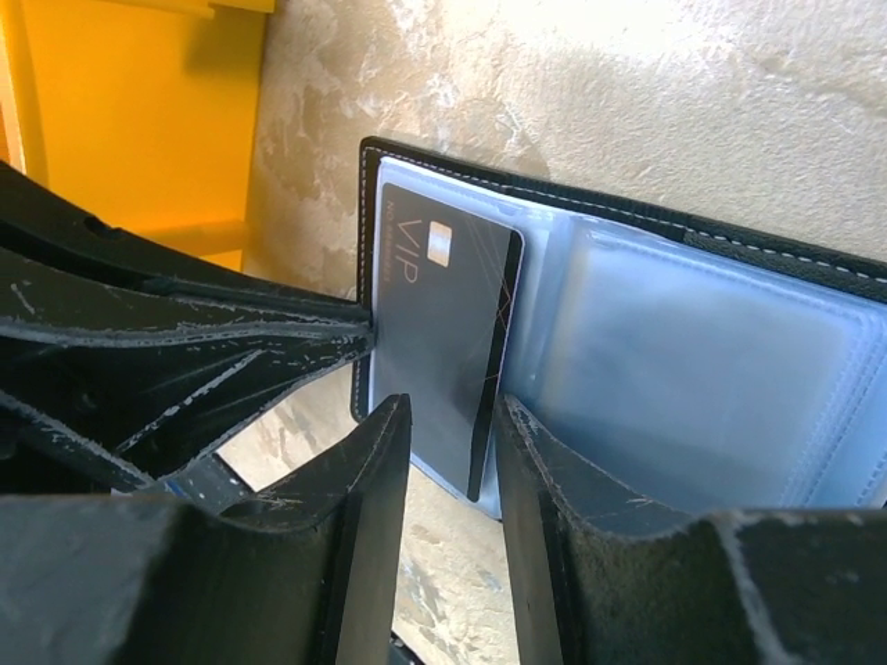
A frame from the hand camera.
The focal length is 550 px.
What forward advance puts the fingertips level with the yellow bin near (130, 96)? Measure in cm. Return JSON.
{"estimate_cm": 7.8}
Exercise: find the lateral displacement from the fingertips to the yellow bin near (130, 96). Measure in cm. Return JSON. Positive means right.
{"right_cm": -9.6}
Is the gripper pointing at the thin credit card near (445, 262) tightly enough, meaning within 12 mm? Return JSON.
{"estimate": false}
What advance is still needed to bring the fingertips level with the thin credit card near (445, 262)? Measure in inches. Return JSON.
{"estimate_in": 1.2}
